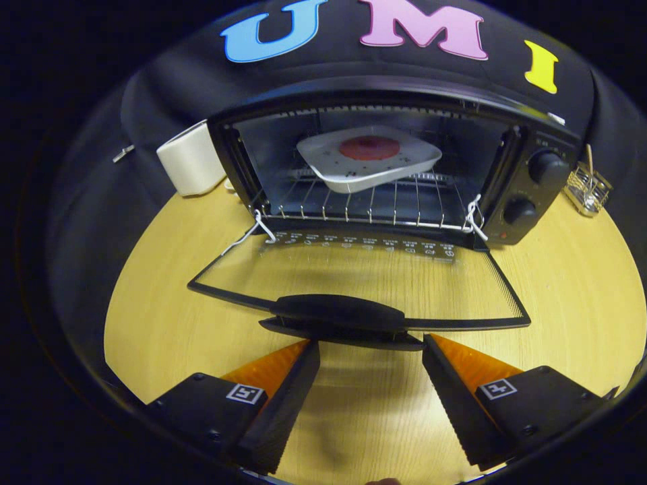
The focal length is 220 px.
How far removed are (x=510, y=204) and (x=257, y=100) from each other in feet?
0.810

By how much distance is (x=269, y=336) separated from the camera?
0.687ft

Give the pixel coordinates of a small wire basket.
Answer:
(586, 188)

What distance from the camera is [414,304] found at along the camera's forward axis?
201 mm

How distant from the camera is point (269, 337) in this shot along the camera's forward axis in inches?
8.21

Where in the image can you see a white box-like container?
[189, 162]

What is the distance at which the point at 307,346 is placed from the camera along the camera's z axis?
0.137 meters

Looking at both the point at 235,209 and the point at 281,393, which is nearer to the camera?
the point at 281,393

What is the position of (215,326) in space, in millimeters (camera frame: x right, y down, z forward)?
(-137, 111, 227)

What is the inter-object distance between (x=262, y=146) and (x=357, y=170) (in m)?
0.111

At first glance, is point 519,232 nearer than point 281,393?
No

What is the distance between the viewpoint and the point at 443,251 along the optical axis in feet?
0.767

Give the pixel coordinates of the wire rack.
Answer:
(366, 205)

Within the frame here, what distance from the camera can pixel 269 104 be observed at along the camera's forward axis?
0.133 m

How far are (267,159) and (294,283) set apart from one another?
165mm

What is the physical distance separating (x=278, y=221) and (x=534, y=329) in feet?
1.097

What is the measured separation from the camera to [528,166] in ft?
0.369

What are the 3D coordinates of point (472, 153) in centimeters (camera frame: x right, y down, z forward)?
(15.5, -11.7, 18.3)

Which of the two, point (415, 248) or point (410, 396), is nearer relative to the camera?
point (410, 396)

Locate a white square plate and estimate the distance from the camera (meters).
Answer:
(366, 165), 0.213 meters

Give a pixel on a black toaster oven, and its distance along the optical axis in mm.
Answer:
[534,182], 122 mm

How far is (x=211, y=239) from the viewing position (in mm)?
321
